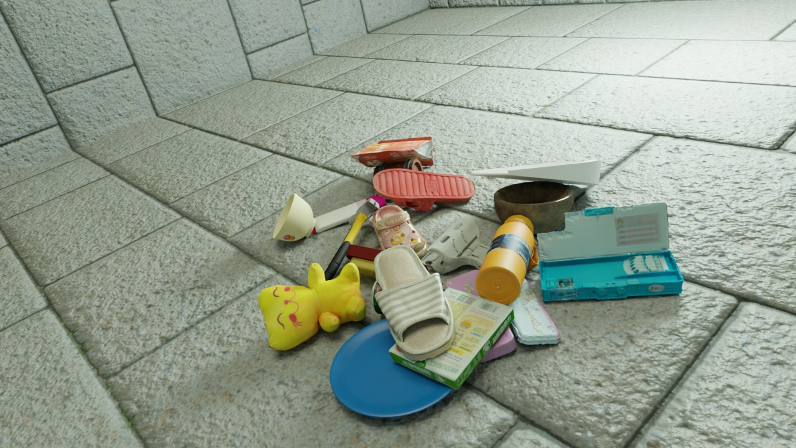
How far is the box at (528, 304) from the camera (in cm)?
98.4
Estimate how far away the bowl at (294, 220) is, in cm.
136.3
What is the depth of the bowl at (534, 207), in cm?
118.7
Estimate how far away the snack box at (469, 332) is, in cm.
91.0
